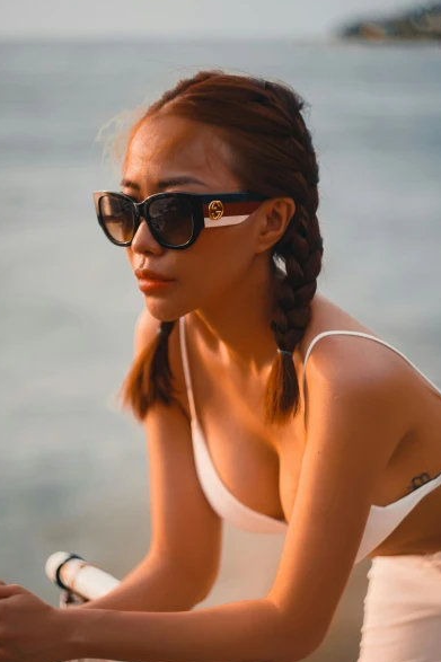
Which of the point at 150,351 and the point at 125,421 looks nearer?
the point at 150,351

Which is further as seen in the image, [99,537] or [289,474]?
[99,537]

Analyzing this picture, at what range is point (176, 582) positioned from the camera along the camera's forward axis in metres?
1.34

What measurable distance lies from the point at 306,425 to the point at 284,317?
5.4 inches

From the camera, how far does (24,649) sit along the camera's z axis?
3.18 feet

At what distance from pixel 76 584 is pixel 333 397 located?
37cm

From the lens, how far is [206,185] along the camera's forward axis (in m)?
1.14

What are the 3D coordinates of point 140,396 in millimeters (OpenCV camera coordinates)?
(-119, 97, 1423)

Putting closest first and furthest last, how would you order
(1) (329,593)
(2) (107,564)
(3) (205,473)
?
(1) (329,593), (3) (205,473), (2) (107,564)

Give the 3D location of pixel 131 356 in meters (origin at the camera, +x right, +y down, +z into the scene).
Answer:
(-0.46, 0.13, 4.92)

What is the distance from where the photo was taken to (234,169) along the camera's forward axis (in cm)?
116

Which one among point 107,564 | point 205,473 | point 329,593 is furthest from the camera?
point 107,564

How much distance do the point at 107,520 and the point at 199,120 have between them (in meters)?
3.23

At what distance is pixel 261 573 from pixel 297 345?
2.65 meters

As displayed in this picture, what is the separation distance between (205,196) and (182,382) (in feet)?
1.30

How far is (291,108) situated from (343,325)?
0.92ft

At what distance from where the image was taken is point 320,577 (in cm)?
107

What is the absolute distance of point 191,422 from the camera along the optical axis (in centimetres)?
143

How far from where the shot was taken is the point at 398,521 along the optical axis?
48.1 inches

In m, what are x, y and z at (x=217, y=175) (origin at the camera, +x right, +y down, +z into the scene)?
(0.00, -0.19, 1.15)

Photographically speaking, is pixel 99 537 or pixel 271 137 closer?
pixel 271 137

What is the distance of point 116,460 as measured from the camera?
4.42 m

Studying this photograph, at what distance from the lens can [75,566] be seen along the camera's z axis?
1.12 meters
